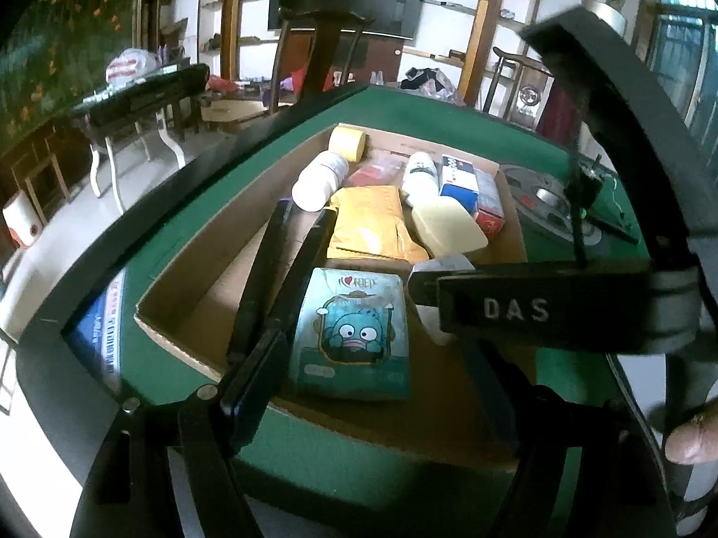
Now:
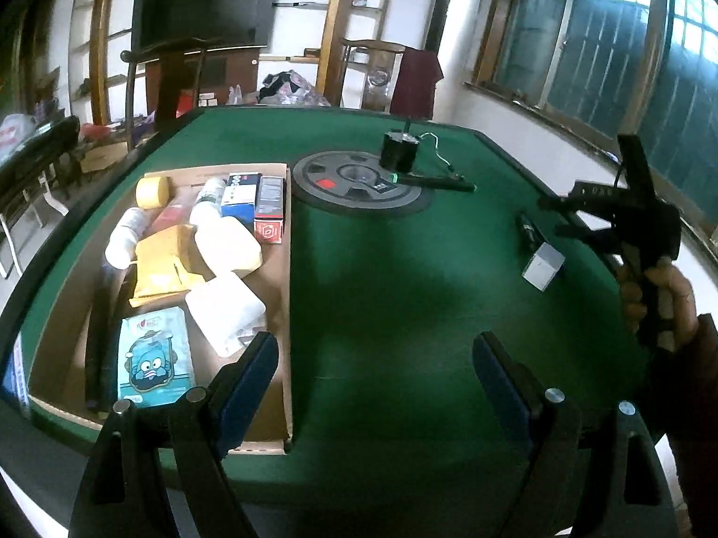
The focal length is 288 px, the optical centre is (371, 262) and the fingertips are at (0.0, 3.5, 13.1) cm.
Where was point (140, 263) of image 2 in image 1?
[343, 211]
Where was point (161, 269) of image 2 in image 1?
[376, 226]
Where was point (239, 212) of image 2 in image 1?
[461, 196]
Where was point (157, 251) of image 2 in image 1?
[369, 204]
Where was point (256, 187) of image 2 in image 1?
[475, 177]
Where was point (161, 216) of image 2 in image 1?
[361, 171]
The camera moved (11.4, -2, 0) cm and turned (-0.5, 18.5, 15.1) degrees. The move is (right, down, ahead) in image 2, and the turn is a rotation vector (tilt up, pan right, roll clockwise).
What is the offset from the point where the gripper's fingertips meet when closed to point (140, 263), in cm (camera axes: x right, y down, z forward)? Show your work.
Same point in image 1: (343, 211)
Lens distortion: too large to triangulate
Depth by eye ≈ 18.2 cm
Right of the camera ≈ -19.3 cm
Down from the camera ≈ 0.1 cm
Offset = (right, down, depth) - fingertips = (-19.3, 0.1, 18.2) - (0.0, 3.5, 13.1) = (-19.3, -3.4, 5.1) cm
Would closing now pinch that exact spot? no
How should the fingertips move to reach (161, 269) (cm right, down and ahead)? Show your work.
Same point in image 1: (376, 226)
Lens distortion: too large to triangulate
Depth by eye ≈ 18.1 cm
Right of the camera ≈ -16.5 cm
Down from the camera ≈ 0.6 cm
Offset = (right, down, depth) - fingertips = (-16.5, 0.6, 18.1) - (0.0, 3.5, 13.1) = (-16.5, -2.9, 5.0) cm
Would closing now pinch that exact spot? no
